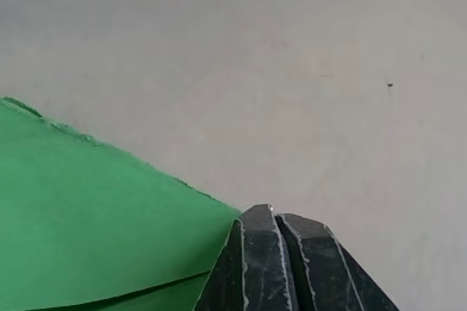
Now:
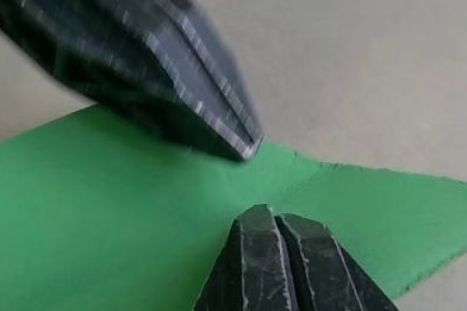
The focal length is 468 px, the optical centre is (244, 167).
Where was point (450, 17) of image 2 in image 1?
[260, 17]
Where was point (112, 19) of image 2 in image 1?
moved
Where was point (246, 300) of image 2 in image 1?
on the gripper
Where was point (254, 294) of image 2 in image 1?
on the gripper
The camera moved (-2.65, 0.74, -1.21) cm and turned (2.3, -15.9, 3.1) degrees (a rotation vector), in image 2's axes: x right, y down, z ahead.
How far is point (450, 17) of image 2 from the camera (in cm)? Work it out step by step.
Match in image 1: (260, 17)
Lens distortion: small
Without the rotation = (260, 17) rotated by (-2.3, 15.9, -3.1) degrees = (386, 27)
Disparity in x = 386 − 450 = -64 px
Pixels from centre = 386 − 244 = 142 px
Depth = (focal length × move right − pixels from centre × move ahead) / disparity = (468 × (-2.65) − 142 × (-1.21)) / (-64) = (-1240.2 − (-171.82)) / (-64) = -1068.38 / (-64) = 16.7 cm
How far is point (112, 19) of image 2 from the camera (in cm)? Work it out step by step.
Match in image 1: it moved, so can't triangulate
Depth ≈ 8.7 cm
